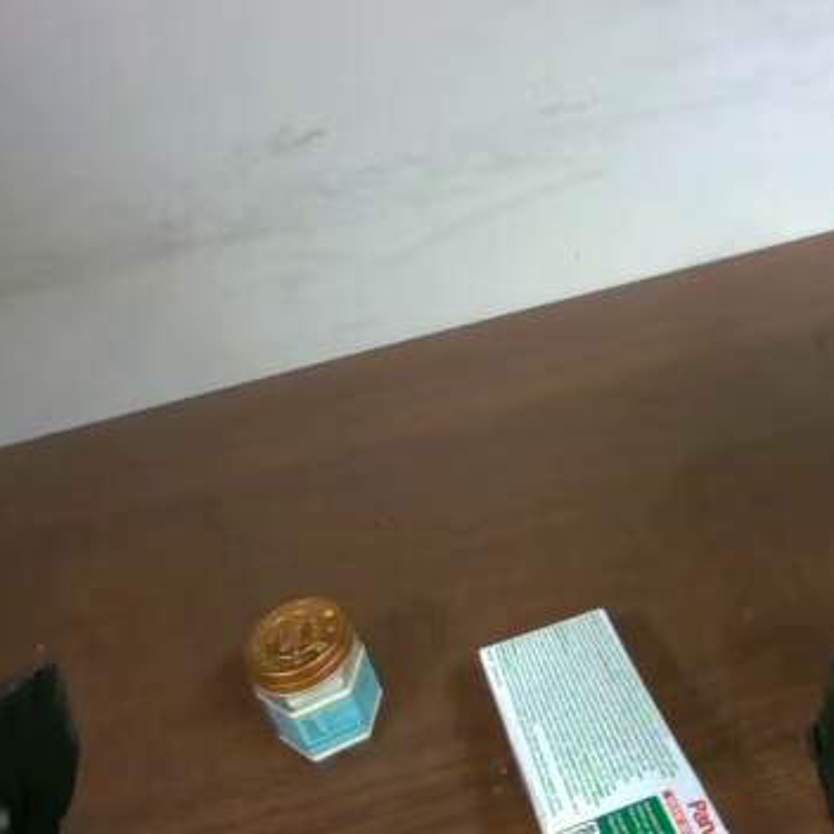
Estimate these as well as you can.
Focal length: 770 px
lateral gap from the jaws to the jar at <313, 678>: left by 4.9 centimeters
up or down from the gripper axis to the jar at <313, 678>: down
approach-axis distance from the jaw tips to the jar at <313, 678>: 13.7 centimeters
